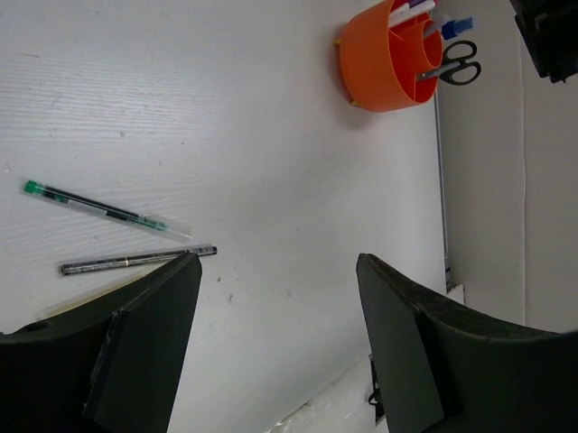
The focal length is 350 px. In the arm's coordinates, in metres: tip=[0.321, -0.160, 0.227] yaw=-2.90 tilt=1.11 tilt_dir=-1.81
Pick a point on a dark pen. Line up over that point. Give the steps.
Dark pen: pixel (136, 261)
Spot straight below the gripper: (115, 246)
Offset right in the image ≈ 0.018 m
Offset up in the image ≈ -0.015 m
Image right, in the arm's axes = (cos(yaw), sin(yaw)) = (cos(-2.90), sin(-2.90)) = (-0.971, -0.239)
Image up, in the arm's axes = (-sin(yaw), cos(yaw)) = (0.239, -0.971)
Move = offset right × image right + offset up × image up = 0.018 × (-0.971, -0.239) + (-0.015) × (0.239, -0.971) = (-0.021, 0.010) m
Goal = tip + move = (0.321, -0.160) + (-0.021, 0.010) = (0.300, -0.150) m
Length of the move = √((-0.021)² + 0.010²) = 0.023 m
Lined up before moving (within 0.02 m)? 0.023 ≥ 0.02, so no
